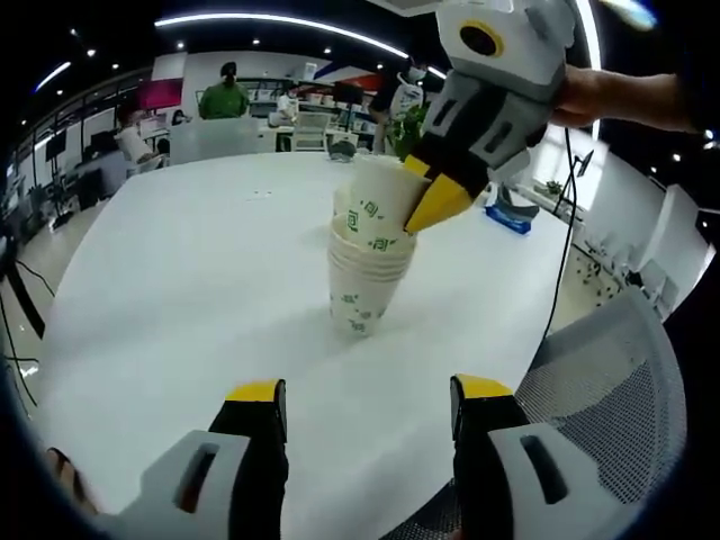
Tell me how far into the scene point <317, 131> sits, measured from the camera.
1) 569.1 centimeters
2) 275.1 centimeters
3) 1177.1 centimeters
2)
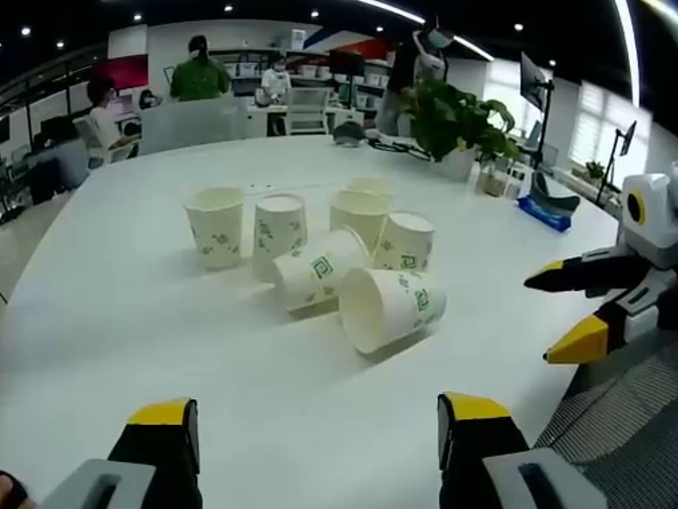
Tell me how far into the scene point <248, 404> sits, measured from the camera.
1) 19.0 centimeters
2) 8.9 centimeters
1)
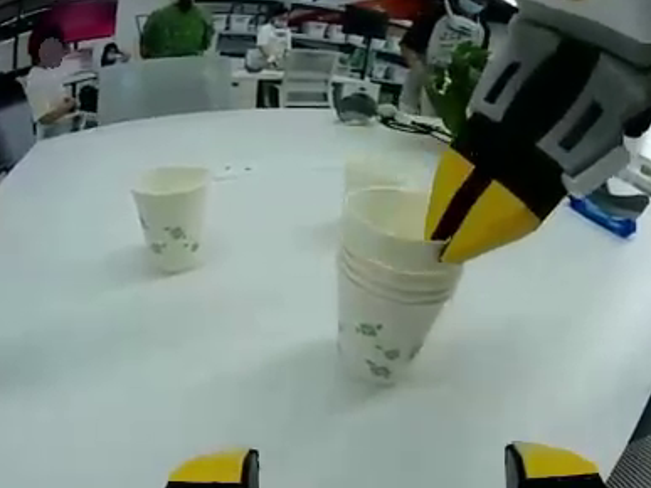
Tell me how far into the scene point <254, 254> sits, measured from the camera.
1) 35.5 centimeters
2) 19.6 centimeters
1)
